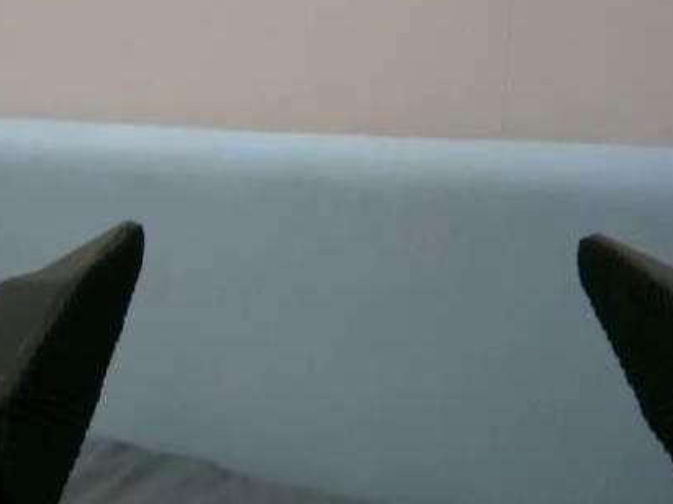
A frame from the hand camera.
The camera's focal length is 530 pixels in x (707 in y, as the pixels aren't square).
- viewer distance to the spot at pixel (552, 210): 14.4in
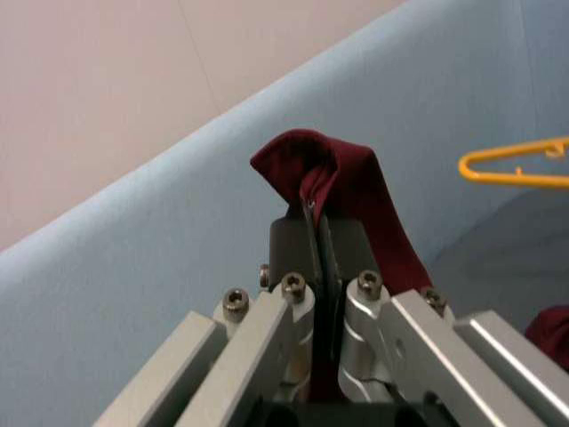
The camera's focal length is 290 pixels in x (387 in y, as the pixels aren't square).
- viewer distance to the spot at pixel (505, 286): 16.8in
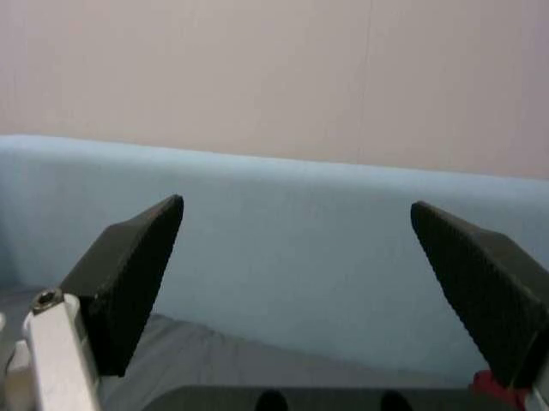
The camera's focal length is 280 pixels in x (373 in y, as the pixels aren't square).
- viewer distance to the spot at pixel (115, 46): 21.8in
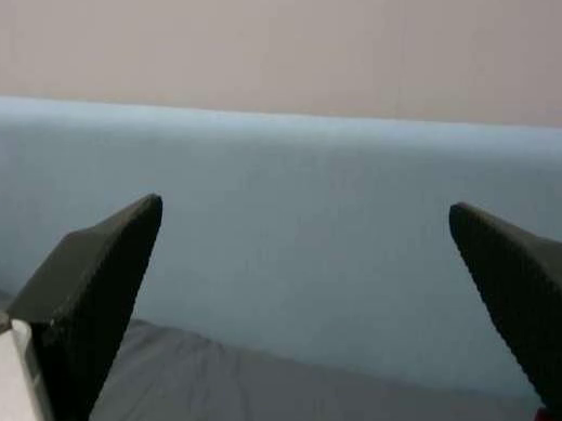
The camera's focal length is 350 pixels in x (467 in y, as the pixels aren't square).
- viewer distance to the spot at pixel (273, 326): 16.5in
